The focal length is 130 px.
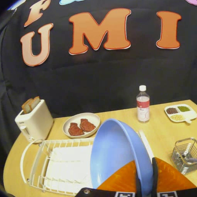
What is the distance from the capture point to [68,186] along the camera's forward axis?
289 mm

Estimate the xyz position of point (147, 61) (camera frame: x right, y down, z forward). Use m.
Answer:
(0.256, -0.243, 0.629)

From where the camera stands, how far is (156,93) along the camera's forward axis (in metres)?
0.70

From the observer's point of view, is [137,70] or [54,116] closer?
[137,70]

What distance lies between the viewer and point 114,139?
0.726 feet

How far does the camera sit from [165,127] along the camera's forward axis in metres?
0.46

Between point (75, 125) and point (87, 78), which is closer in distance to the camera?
point (75, 125)

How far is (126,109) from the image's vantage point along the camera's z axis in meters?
0.70

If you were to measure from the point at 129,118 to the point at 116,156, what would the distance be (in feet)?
1.35

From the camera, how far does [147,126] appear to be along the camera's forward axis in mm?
505

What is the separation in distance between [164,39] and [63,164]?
2.703ft

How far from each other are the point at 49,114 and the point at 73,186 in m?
0.45

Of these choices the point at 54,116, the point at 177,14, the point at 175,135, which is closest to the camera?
the point at 175,135

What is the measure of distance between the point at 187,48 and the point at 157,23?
25.5 centimetres

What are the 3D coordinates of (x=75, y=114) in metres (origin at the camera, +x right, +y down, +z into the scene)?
(-0.153, 0.113, 0.808)

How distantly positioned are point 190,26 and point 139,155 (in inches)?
33.24

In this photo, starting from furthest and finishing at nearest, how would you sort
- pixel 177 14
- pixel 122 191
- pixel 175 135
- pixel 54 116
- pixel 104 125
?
pixel 54 116 > pixel 177 14 > pixel 175 135 > pixel 104 125 > pixel 122 191

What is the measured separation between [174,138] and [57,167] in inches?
17.93

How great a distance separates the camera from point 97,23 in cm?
57.4

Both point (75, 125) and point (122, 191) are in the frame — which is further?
point (75, 125)

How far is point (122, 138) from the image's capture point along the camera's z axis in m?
0.21

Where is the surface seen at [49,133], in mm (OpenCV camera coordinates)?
(-262, 185, 578)

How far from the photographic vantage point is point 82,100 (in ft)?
2.51
